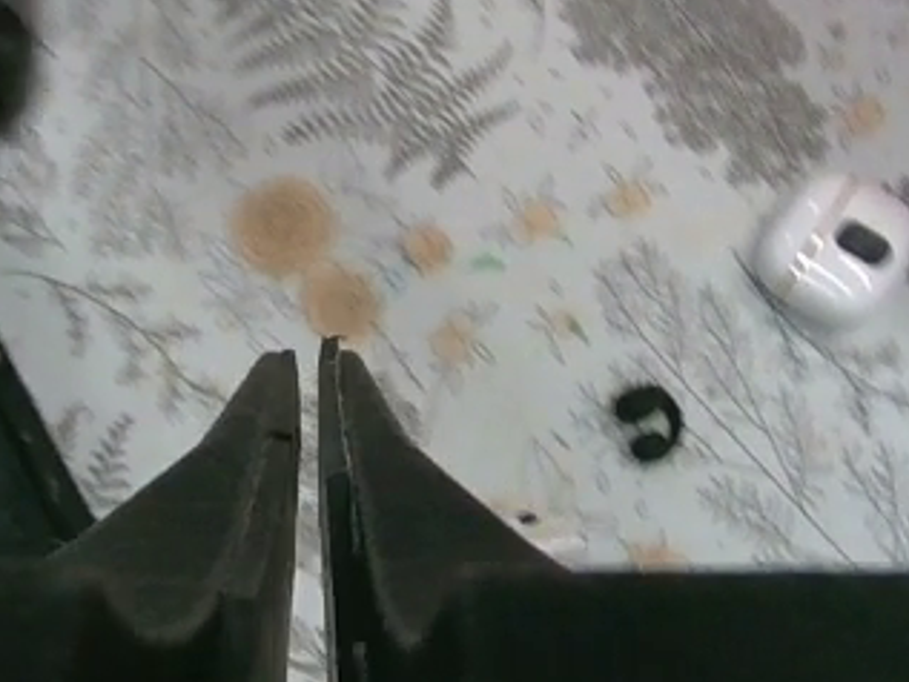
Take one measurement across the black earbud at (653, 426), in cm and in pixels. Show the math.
Real size ≈ 2.4 cm
Edge pixels: (637, 389), (665, 455)
Size in pixels = √((665 − 637)² + (455 − 389)²) = 72 px
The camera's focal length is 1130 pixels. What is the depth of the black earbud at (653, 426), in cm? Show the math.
Depth = focal length × real size ÷ size in pixels = 1130 × 2.4 ÷ 72 = 37.7 cm
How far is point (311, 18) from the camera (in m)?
0.474
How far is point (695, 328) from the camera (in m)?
0.401
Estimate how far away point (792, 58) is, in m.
0.440
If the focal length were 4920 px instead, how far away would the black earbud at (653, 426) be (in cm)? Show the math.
Depth = focal length × real size ÷ size in pixels = 4920 × 2.4 ÷ 72 = 164.0 cm
